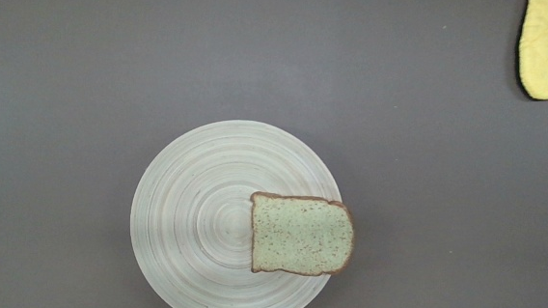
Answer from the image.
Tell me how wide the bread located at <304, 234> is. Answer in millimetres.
about 140 millimetres
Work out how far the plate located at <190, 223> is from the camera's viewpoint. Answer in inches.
about 21.7 inches
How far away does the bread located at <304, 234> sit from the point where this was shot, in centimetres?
about 51.7 centimetres
